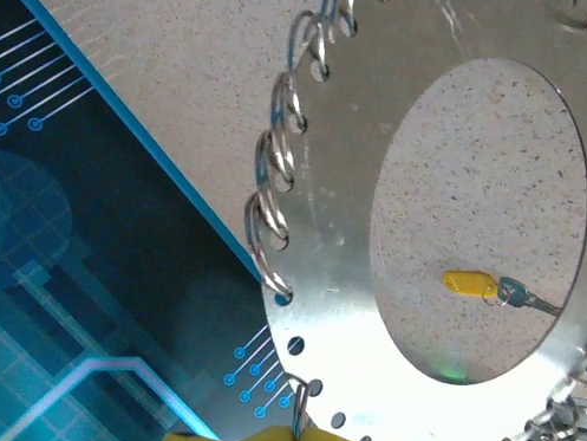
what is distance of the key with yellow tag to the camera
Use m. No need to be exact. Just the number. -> 0.35
